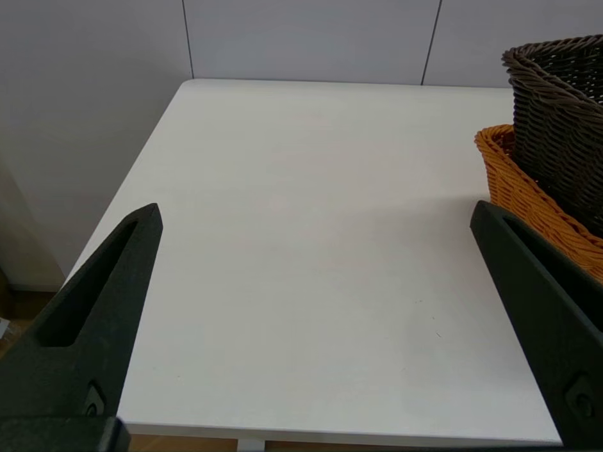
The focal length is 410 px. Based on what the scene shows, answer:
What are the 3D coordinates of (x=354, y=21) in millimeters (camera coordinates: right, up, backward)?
(85, 334, -678)

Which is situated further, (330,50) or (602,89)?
(330,50)

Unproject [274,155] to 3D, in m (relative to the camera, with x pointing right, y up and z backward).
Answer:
(-0.036, 0.091, -0.540)

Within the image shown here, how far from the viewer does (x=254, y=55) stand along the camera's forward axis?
0.71 metres

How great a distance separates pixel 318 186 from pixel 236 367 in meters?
0.25

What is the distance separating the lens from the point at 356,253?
1.340 feet

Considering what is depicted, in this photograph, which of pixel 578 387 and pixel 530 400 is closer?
pixel 578 387

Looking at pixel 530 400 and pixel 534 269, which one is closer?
pixel 534 269

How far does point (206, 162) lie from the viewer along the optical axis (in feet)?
1.70

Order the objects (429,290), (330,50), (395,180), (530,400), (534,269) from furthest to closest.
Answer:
(330,50) > (395,180) > (429,290) > (530,400) > (534,269)

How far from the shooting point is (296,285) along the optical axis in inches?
14.68

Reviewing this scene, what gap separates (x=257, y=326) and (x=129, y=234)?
247 mm

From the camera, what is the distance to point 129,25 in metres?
0.67

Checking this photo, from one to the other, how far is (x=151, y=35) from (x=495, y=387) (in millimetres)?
701

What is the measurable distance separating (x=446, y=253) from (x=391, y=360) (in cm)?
14.4

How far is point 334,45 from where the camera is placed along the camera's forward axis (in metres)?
0.70

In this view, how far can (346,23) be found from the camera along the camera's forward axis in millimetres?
681

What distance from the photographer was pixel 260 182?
49.2cm

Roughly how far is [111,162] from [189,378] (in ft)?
2.22

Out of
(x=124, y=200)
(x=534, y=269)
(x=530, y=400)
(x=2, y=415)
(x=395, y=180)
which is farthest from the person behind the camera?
(x=395, y=180)

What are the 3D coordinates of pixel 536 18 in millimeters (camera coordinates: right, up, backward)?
(383, 338, -681)

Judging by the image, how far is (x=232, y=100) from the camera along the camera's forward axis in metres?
0.66

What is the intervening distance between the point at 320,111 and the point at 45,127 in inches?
21.67
